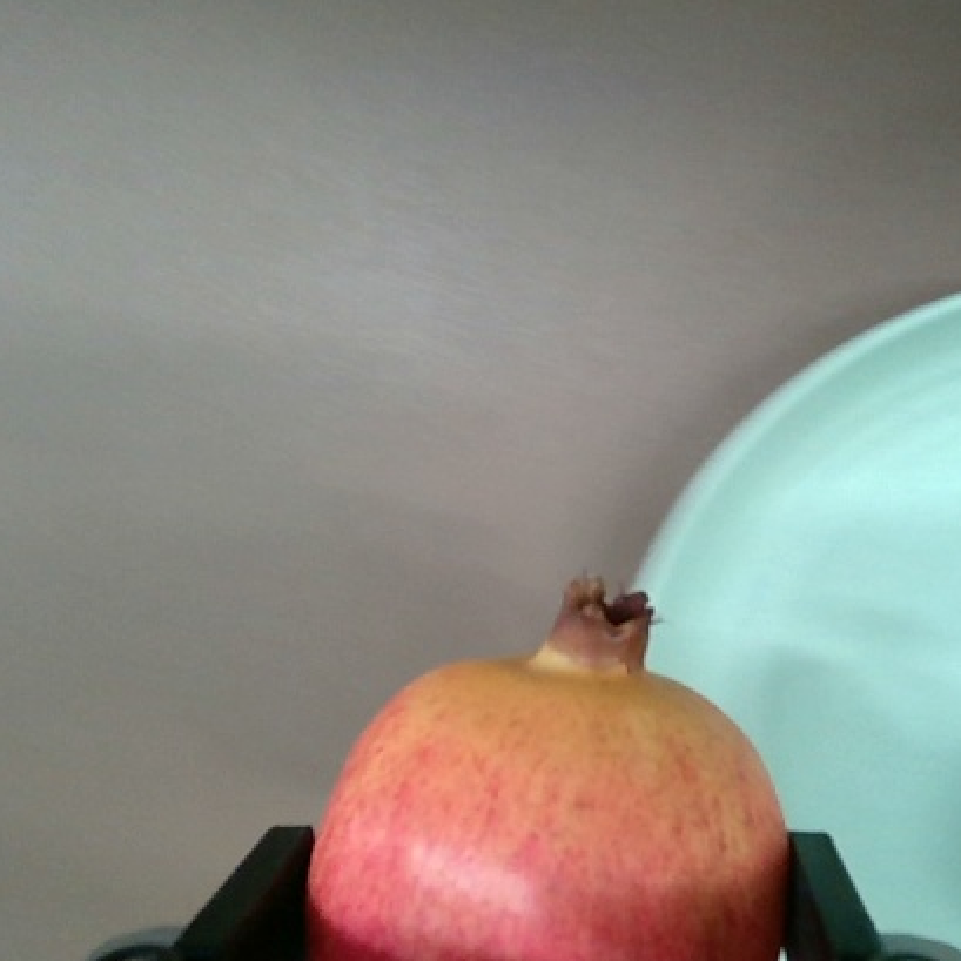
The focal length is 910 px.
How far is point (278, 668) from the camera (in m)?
0.272
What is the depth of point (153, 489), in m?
0.274
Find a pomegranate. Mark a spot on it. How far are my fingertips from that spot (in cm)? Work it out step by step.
Where the fingertips would meet: pixel (557, 861), depth ~ 16.4 cm
Pomegranate: pixel (550, 872), depth ~ 11.8 cm
Ahead = object depth - fingertip depth = 11.8 - 16.4 = -4.6 cm
Right of the fingertips ~ 0.2 cm
Down from the fingertips ~ -1.5 cm
Distance = sqrt(ahead**2 + right**2 + down**2) = sqrt((-4.6)**2 + 0.2**2 + (-1.5)**2) = 4.8 cm
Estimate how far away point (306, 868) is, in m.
0.148
